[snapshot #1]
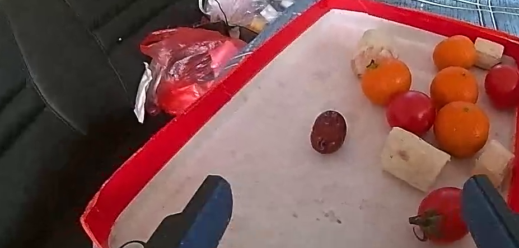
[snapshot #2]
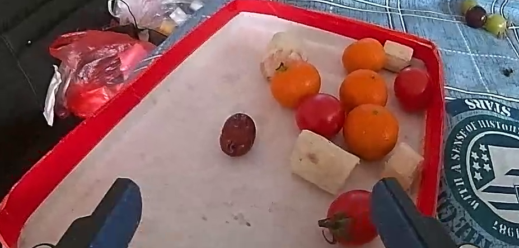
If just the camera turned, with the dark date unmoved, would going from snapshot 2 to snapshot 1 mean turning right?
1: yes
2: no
2
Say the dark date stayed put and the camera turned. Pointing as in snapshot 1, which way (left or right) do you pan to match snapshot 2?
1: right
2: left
1
